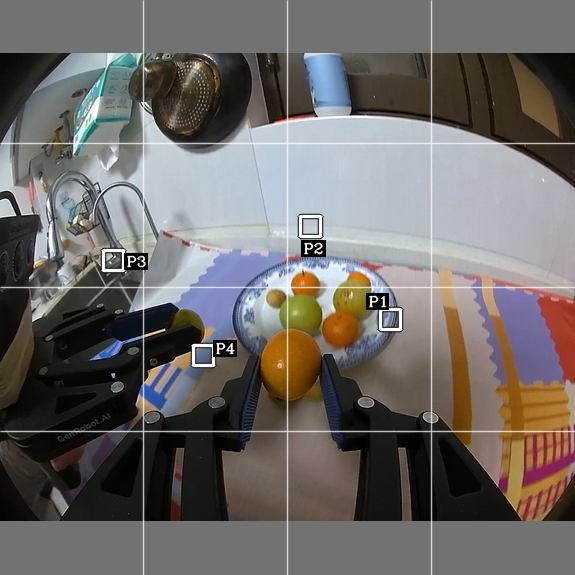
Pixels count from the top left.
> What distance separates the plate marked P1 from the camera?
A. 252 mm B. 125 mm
A. 252 mm
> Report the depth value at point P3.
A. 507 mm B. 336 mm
A. 507 mm
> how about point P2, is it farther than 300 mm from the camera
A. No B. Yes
B. Yes
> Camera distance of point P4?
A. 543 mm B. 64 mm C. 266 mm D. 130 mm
C. 266 mm
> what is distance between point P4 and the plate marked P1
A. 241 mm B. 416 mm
A. 241 mm
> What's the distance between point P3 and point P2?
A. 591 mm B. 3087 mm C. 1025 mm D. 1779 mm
A. 591 mm
